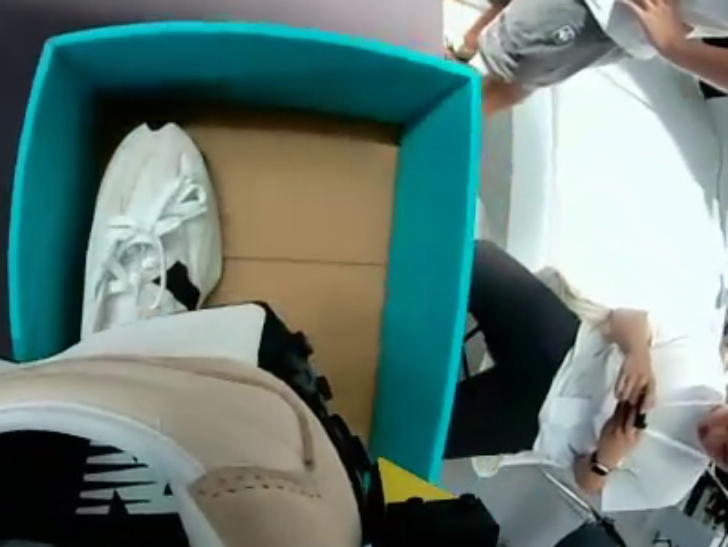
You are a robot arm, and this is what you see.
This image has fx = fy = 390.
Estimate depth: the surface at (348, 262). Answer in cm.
Approx. 36.5 centimeters.

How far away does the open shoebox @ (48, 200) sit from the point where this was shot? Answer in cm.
Approx. 19.9 centimeters.

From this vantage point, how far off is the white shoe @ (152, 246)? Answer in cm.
Approx. 23.3 centimeters.

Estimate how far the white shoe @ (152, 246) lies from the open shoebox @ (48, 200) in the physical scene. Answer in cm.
Approx. 9.1 centimeters.

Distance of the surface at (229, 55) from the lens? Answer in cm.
Approx. 22.4 centimeters.

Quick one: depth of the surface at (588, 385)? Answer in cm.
Approx. 81.5 centimeters.

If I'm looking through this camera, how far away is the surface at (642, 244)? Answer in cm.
Approx. 156.1 centimeters.

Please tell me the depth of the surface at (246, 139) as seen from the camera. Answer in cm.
Approx. 32.7 centimeters.

